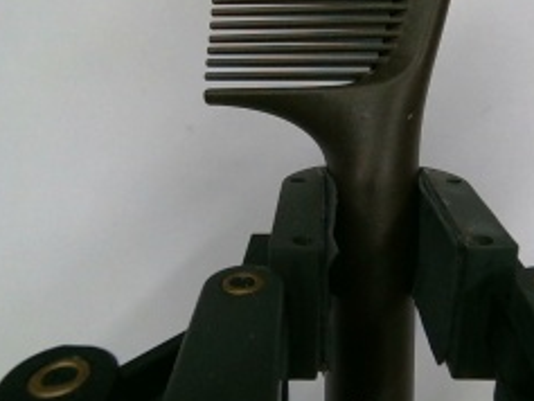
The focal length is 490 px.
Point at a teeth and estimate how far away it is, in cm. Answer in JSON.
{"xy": [309, 12], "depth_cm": 9.3}
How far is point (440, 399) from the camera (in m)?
0.151
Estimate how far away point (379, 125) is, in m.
0.091
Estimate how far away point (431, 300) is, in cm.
8.9
